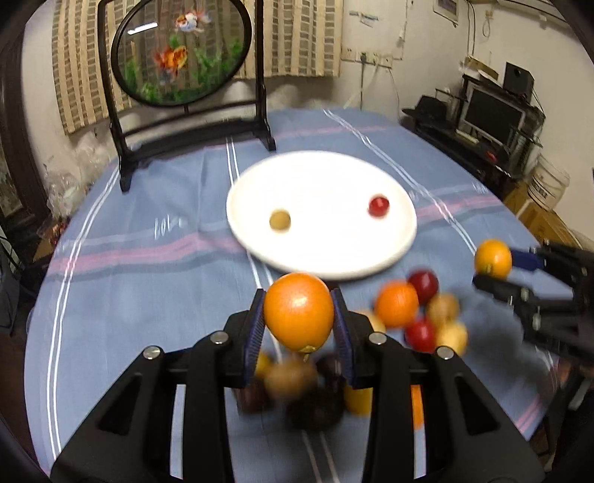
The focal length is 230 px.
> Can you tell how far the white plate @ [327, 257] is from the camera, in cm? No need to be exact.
26 cm
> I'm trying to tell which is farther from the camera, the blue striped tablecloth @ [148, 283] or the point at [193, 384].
the blue striped tablecloth @ [148, 283]
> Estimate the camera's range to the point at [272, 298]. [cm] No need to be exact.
10 cm
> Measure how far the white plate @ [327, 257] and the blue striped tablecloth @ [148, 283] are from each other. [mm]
219 mm
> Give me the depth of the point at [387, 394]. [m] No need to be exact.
0.05 m
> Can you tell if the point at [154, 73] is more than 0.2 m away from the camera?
yes
